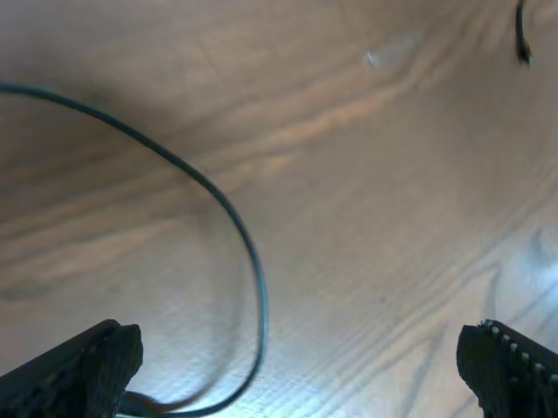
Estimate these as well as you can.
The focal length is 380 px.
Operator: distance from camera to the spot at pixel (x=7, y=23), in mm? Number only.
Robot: 239
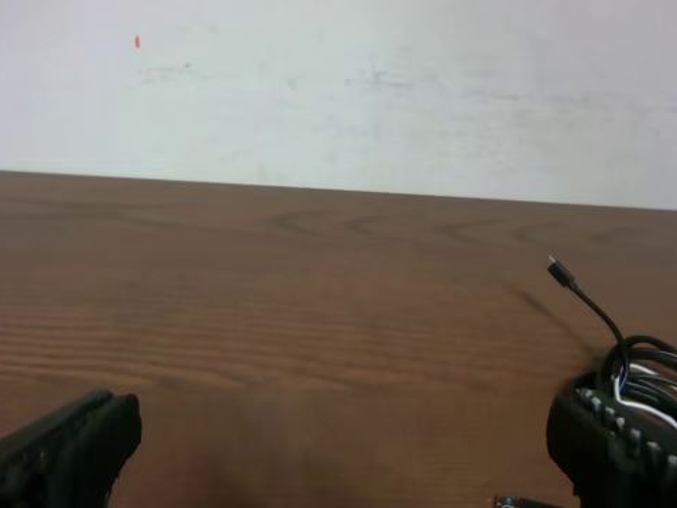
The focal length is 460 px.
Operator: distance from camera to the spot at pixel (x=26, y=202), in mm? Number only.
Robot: 523
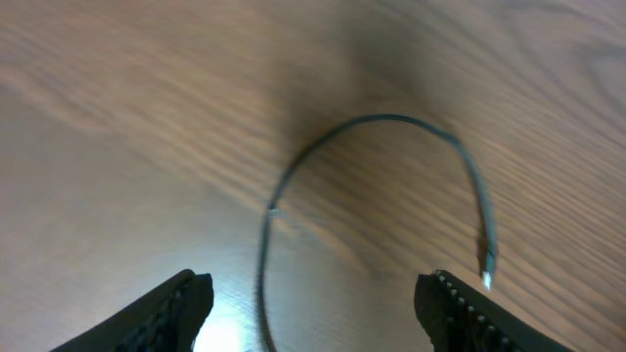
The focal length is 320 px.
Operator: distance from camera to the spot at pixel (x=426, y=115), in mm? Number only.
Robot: 256
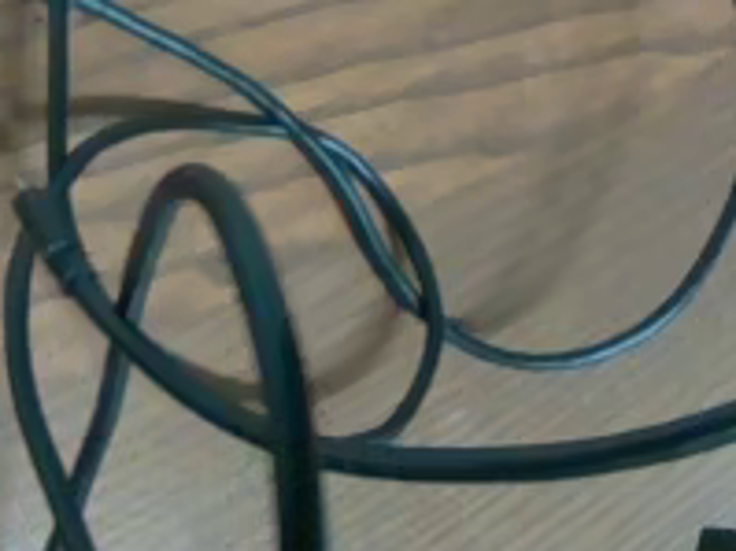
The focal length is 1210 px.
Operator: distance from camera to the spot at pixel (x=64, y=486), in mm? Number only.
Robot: 264
